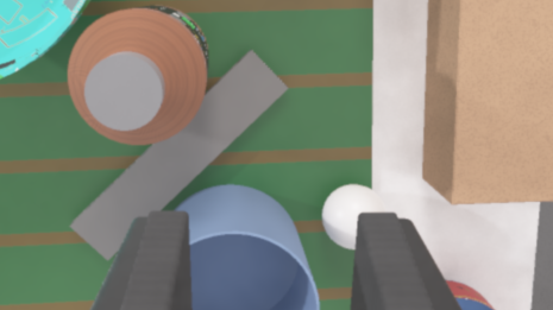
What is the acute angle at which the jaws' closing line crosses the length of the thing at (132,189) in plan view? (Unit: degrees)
44

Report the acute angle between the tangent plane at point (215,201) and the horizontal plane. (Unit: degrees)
90

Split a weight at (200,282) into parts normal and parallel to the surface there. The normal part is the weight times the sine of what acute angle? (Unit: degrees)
90

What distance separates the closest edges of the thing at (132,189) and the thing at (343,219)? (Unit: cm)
6.7

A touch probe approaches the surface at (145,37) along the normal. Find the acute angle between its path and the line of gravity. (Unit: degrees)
58

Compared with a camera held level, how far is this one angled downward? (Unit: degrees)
75

